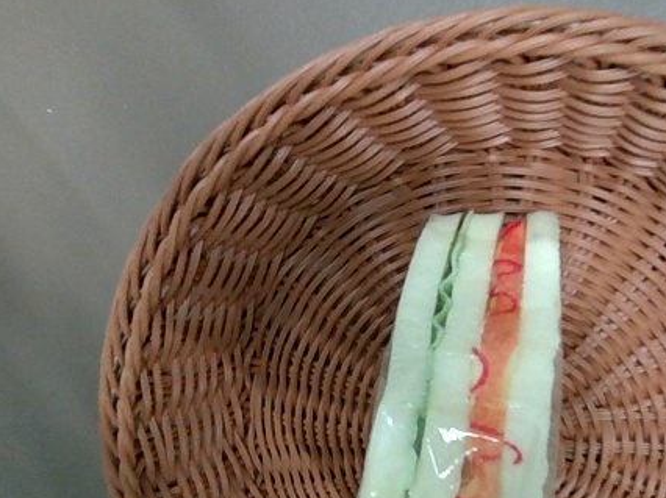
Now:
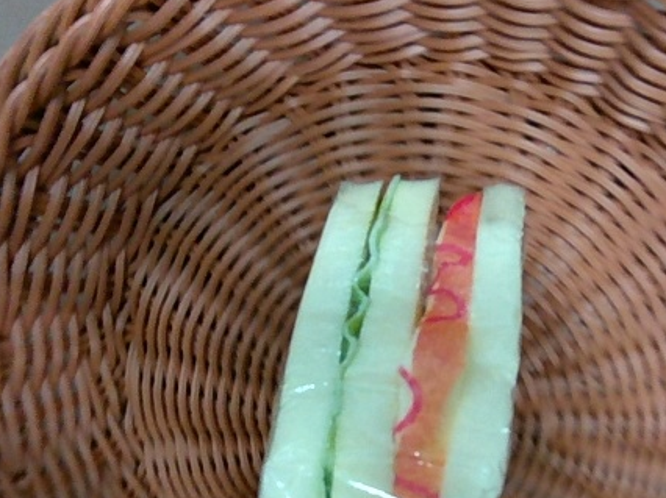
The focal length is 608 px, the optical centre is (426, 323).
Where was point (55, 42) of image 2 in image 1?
[229, 149]
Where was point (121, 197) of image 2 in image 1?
[257, 258]
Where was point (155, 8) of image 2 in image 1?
[306, 122]
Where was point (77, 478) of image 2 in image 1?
[213, 486]
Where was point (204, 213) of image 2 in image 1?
[321, 269]
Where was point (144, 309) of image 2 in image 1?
[269, 347]
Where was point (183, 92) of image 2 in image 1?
[315, 177]
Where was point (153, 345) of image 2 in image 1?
[275, 377]
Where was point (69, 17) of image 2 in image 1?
[241, 130]
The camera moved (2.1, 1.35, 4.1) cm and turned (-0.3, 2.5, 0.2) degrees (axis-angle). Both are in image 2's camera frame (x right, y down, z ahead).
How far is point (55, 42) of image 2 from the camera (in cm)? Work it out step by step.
Same point in image 1: (229, 149)
Lens distortion: small
Corrected for the turn = (229, 149) rotated by (0.3, -2.5, -0.2) degrees = (198, 144)
Parallax in x = 198 − 55 = 143 px
Pixels from centre = 198 − 426 = -228 px
Depth = (focal length × move right − pixels from centre × move ahead) ÷ parallax = (608 × 2.1 − (-228) × 4.1) ÷ 143 = (1276.8 − (-934.8)) ÷ 143 = 2211.6 ÷ 143 = 15.5 cm
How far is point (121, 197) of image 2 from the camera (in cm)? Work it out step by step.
Same point in image 1: (257, 258)
Lens distortion: small
Corrected for the turn = (257, 258) rotated by (0.3, -2.5, -0.2) degrees = (228, 255)
Parallax in x = 228 − 121 = 107 px
Pixels from centre = 228 − 426 = -198 px
Depth = (focal length × move right − pixels from centre × move ahead) ÷ parallax = (608 × 2.1 − (-198) × 4.1) ÷ 107 = (1276.8 − (-811.8)) ÷ 107 = 2088.6 ÷ 107 = 19.5 cm
